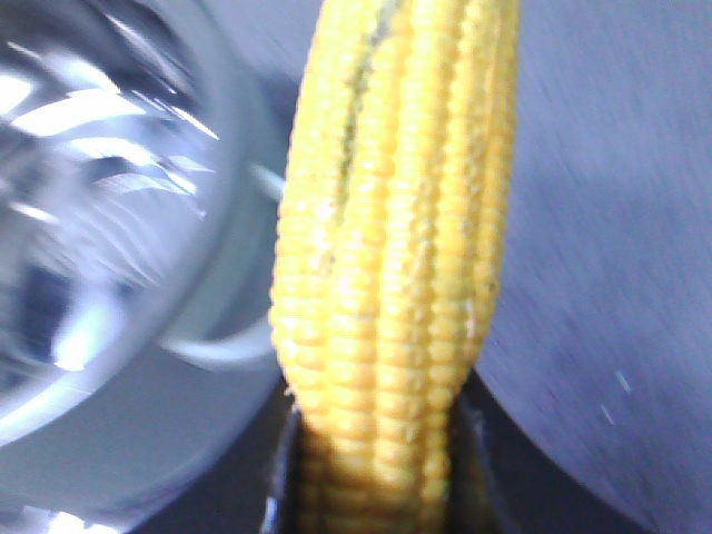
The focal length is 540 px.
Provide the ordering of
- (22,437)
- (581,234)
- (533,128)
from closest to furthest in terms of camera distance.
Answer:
(22,437), (581,234), (533,128)

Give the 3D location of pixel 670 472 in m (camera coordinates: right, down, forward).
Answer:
(0.146, 0.103, 0.260)

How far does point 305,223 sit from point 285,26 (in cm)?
36.1

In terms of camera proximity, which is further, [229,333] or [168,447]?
[168,447]

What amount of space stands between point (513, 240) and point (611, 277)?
0.06m

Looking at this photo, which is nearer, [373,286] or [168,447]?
[373,286]

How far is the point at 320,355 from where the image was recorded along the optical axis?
86 mm

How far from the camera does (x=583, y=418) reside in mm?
274

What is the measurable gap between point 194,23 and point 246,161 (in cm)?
6.8

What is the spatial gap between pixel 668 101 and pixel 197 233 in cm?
30.6

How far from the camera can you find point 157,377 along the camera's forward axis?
7.34 inches

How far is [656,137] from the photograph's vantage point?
1.089 ft

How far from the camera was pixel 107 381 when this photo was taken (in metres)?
0.17

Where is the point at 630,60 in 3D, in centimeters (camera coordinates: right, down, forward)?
(17.5, -12.6, 35.7)

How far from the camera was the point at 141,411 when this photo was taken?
194mm

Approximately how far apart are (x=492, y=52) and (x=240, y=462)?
0.251ft

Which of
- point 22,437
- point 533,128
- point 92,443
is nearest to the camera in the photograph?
point 22,437

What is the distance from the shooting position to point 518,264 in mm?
311

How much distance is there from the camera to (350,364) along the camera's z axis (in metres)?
0.08

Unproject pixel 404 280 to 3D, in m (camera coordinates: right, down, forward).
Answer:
(0.007, 0.004, 0.085)

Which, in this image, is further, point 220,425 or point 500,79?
point 220,425

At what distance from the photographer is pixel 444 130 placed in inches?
3.52

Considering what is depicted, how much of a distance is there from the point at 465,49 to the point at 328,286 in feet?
0.15
